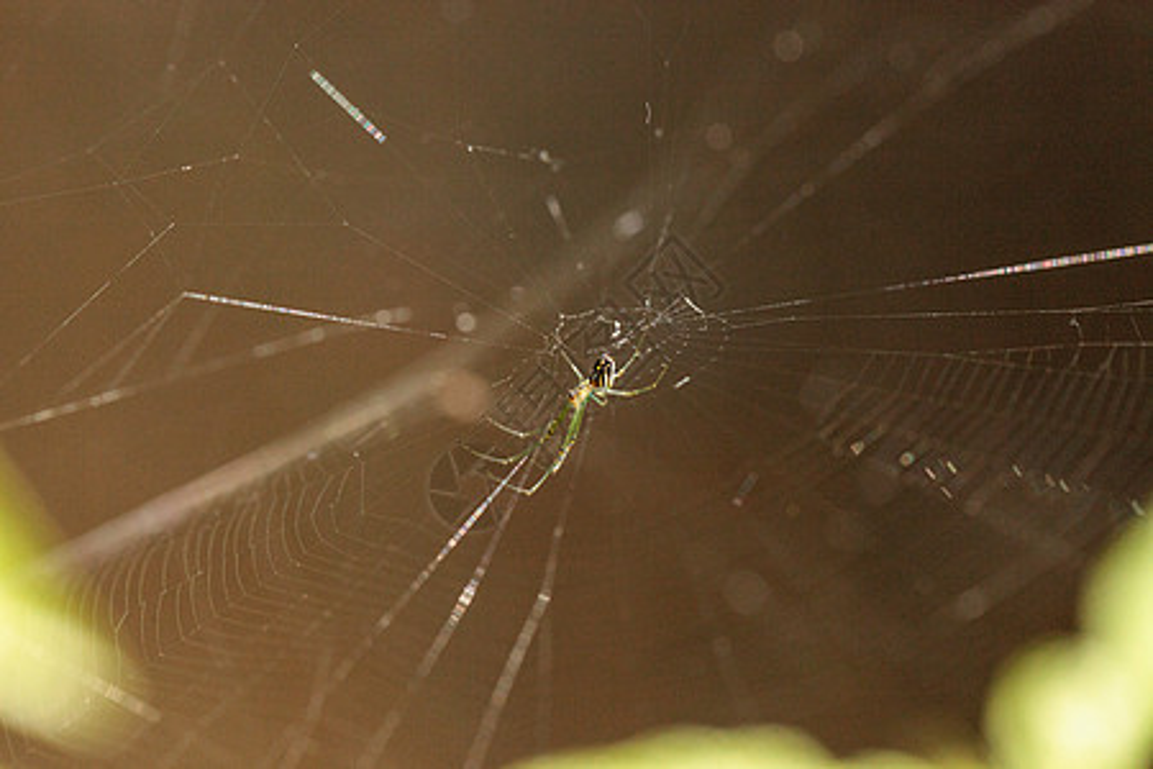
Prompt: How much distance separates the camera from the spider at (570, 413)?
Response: around 5.3 inches

